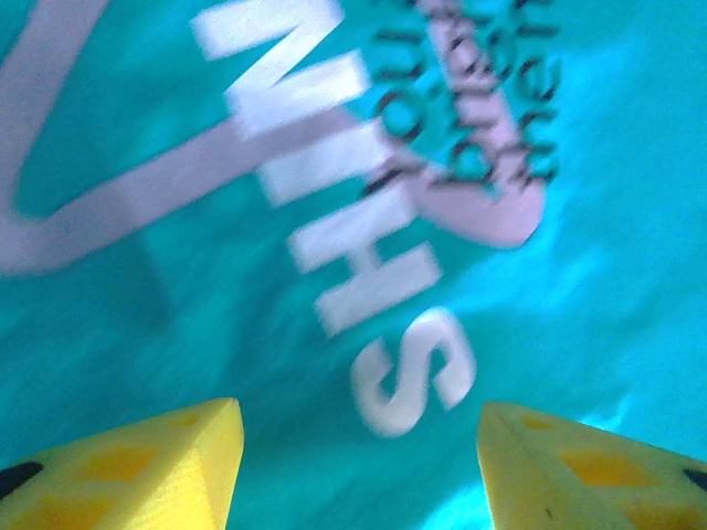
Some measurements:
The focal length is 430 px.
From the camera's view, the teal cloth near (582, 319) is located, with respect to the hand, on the right.
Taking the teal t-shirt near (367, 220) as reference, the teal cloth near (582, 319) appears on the right side in the photo.
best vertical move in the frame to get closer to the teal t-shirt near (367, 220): up
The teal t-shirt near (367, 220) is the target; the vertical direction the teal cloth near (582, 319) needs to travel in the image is up.
